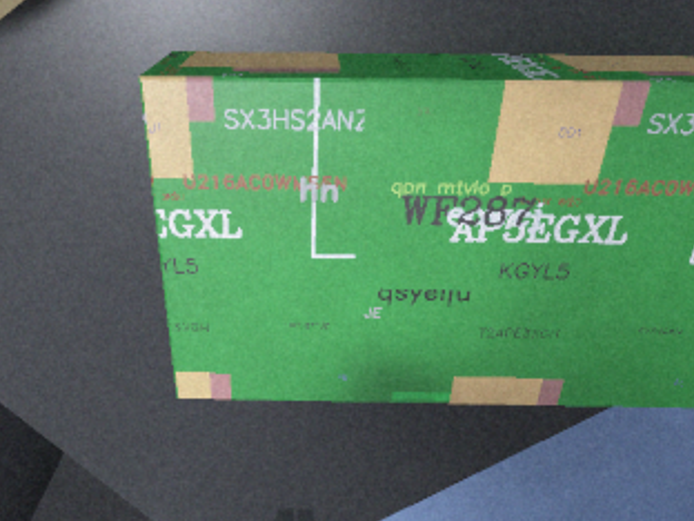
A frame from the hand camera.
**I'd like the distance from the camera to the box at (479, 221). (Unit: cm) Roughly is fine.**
17

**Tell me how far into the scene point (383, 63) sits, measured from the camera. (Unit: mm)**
175

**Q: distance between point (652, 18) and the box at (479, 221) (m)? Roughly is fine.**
0.08

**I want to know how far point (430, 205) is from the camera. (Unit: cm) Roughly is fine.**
17

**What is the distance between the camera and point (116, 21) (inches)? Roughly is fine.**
7

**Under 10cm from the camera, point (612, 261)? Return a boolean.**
false

